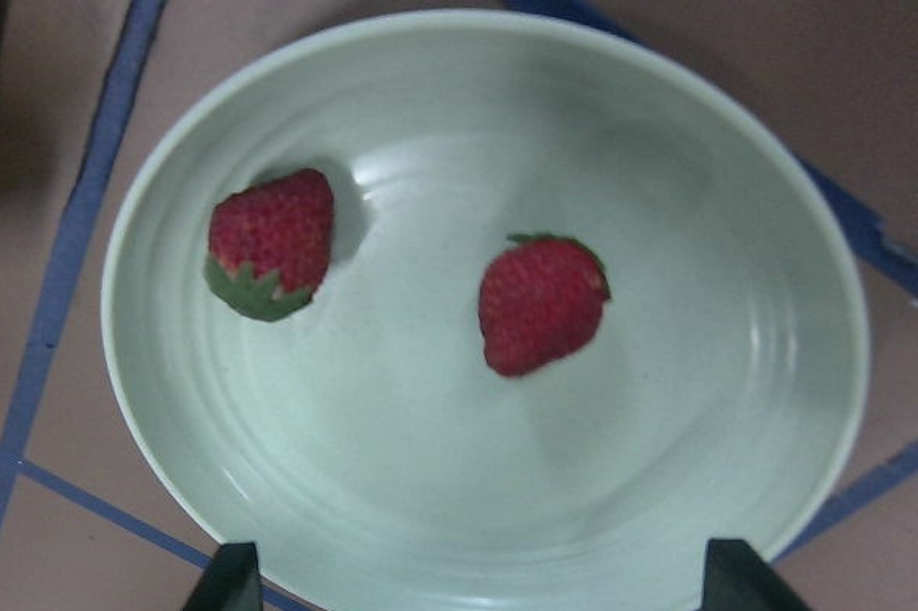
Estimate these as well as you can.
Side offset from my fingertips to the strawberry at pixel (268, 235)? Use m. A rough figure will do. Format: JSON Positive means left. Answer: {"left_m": 0.05}
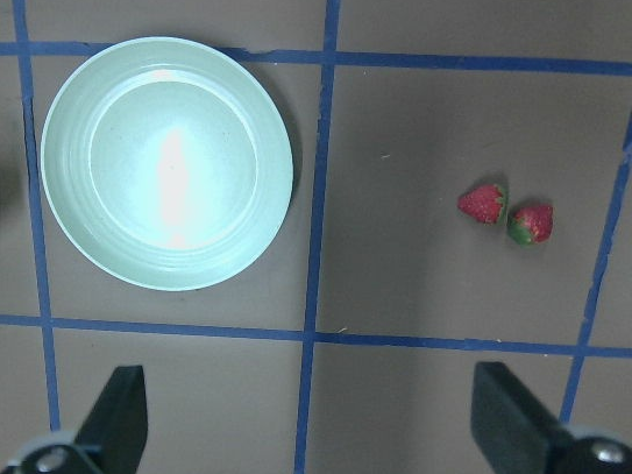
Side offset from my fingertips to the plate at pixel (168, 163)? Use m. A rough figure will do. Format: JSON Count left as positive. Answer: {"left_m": 0.10}
